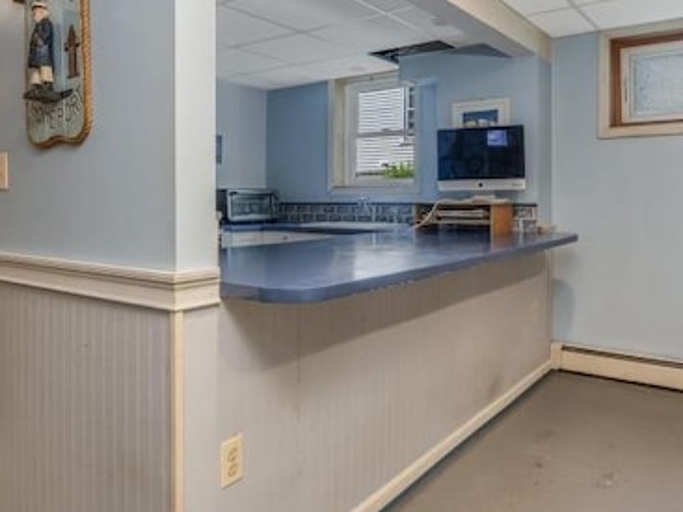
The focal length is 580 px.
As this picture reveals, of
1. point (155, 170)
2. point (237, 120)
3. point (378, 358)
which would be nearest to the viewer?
point (155, 170)

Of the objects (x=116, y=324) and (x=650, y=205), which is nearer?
(x=116, y=324)

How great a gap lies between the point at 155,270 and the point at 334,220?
3.87 meters

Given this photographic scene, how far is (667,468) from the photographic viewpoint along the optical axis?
2609 millimetres

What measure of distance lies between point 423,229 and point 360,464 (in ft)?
6.40

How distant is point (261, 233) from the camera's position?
513 centimetres

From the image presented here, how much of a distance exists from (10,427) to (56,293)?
61cm

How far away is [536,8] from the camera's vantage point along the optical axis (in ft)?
10.7

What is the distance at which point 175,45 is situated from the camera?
1482mm

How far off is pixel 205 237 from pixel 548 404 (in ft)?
8.54

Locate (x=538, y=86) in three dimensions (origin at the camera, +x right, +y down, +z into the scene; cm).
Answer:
(135, -116, 377)

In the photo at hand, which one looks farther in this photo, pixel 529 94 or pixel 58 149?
pixel 529 94

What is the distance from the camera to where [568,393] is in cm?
362

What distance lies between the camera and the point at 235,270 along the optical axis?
188 cm

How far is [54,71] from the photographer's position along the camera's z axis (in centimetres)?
185

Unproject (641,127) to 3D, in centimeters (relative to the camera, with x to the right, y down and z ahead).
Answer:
(197, -84, 360)

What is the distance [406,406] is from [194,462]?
3.64 ft

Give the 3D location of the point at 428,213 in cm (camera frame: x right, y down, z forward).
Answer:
(64, -32, 413)

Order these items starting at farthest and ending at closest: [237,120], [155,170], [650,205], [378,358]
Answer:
[237,120], [650,205], [378,358], [155,170]

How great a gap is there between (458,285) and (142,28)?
1.87 metres

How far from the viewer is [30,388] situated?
2.05m

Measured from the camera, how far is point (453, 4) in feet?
9.07

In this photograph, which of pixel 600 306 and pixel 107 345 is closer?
pixel 107 345
